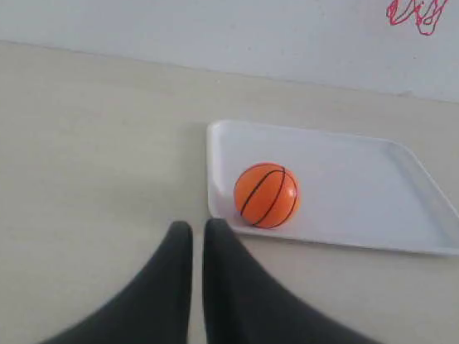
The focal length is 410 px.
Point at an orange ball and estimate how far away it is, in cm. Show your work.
Position in the image: (266, 194)
Opposite edges: (234, 195), (299, 195)
Size in pixels = 299 - 234 = 65 px
Actual size ≈ 5.7 cm
Distance from the camera = focal length × actual size / size in pixels = 410 × 5.7 / 65 = 36.0 cm
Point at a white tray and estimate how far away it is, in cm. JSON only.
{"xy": [349, 187], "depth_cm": 45.0}
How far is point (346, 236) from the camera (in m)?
0.386
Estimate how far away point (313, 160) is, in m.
0.486
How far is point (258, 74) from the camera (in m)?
0.658
